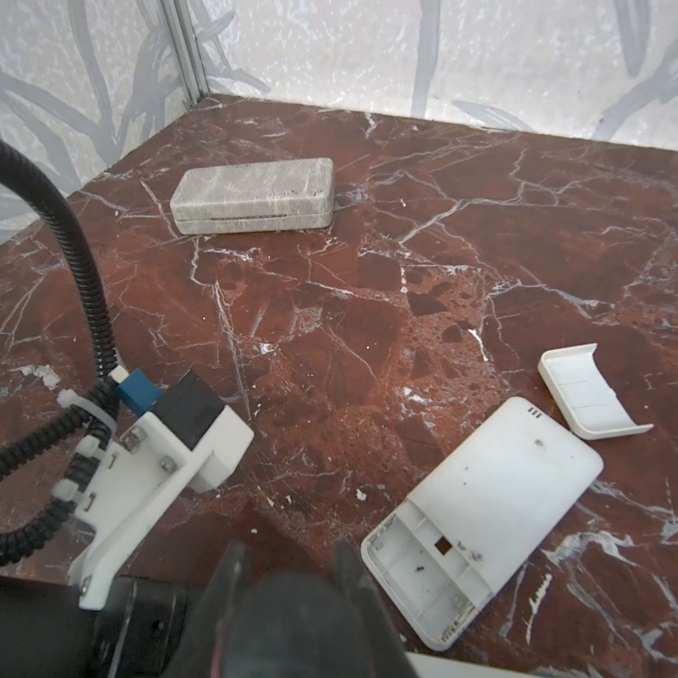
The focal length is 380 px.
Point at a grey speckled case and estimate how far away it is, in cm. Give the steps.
Location: (252, 194)
Edge pixels: (169, 203), (334, 192)
Apparent span = sqrt((334 - 169)**2 + (203 - 192)**2) = 165 px
Physical span ~ 16.2 cm
Distance = focal length * physical span / apparent span = 380 * 16.2 / 165 = 37.3 cm
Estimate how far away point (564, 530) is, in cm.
19.7
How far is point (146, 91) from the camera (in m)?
0.62
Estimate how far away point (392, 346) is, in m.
0.28
